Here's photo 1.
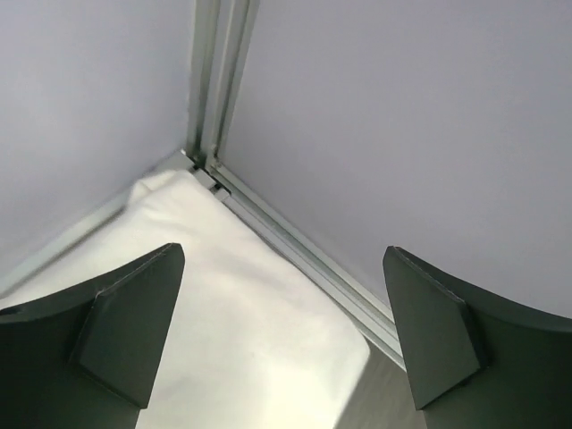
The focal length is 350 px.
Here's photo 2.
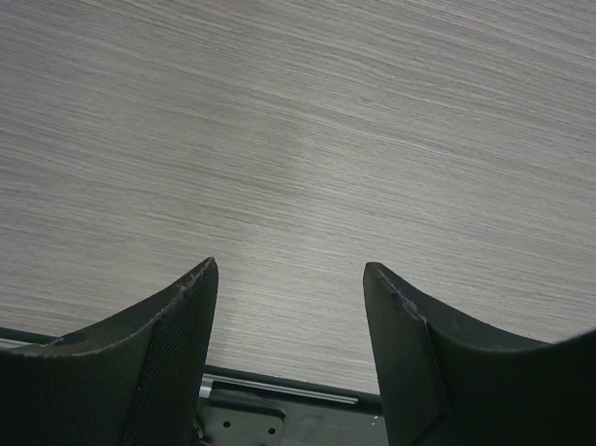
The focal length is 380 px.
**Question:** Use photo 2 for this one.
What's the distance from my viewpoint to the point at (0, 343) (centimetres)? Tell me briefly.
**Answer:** That's 30.7 cm.

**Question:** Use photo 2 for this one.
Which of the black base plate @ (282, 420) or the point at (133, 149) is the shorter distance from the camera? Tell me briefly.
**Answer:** The point at (133, 149) is closest.

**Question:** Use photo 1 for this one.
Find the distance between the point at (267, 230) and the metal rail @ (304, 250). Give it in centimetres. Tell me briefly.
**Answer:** Roughly 4.0 cm in a straight line.

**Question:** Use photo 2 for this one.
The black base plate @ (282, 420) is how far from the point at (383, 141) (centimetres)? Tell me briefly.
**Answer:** approx 25.9 cm

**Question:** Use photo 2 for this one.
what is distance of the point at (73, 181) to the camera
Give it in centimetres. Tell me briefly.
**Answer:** I'd say 29.0 cm.

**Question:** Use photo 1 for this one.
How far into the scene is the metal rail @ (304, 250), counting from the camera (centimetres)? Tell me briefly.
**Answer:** 33.6 cm, roughly.

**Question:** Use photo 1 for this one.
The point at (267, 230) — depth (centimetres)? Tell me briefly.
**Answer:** Somewhere near 33.7 cm.

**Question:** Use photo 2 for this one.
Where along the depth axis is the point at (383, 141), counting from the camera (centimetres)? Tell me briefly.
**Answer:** Roughly 30.6 cm from the viewpoint.

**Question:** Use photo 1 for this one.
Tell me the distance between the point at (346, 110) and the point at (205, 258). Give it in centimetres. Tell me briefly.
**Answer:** roughly 16.1 cm

